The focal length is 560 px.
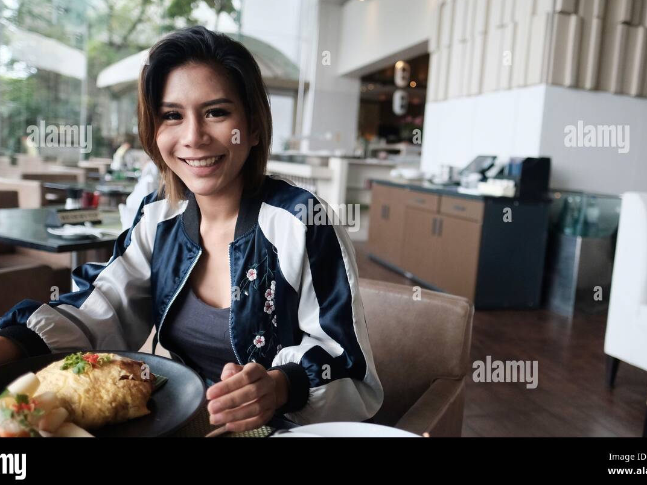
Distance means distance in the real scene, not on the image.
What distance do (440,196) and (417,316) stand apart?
3862 mm

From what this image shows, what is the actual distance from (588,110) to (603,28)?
679 millimetres

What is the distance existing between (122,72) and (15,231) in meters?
7.04

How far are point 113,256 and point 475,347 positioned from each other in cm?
275

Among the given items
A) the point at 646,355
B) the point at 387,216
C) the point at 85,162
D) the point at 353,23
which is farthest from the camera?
the point at 353,23

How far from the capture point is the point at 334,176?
7.90 metres

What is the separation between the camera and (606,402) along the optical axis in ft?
9.02

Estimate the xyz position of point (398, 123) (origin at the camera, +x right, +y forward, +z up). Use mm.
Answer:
(1930, 14402, 3060)

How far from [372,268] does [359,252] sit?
37.3 inches

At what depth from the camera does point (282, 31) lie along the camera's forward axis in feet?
39.3

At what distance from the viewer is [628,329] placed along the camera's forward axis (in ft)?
9.36

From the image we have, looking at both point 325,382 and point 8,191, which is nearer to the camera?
point 325,382

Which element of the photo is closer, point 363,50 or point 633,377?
point 633,377

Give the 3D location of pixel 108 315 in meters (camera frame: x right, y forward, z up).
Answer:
(-0.41, 1.07, -0.14)

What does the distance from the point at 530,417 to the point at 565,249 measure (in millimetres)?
2384

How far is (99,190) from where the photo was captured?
14.2 feet

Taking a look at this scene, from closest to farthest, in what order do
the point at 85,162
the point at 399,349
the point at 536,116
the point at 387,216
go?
1. the point at 399,349
2. the point at 536,116
3. the point at 387,216
4. the point at 85,162

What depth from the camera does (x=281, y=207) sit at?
3.55ft

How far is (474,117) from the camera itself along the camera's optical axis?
5900 millimetres

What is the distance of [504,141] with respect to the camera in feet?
17.6

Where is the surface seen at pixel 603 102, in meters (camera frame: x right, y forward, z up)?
(2.48, 4.94, 1.23)

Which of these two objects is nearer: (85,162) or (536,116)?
(536,116)

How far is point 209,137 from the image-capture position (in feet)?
3.41
